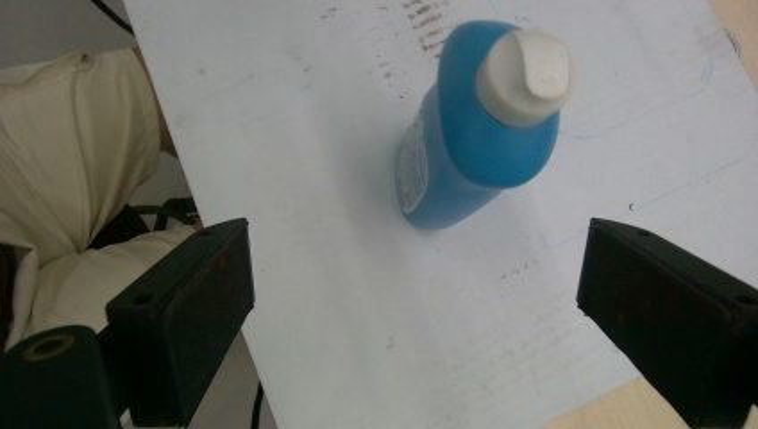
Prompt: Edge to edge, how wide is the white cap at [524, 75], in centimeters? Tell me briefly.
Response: Measured across, the white cap at [524, 75] comes to 3.0 cm.

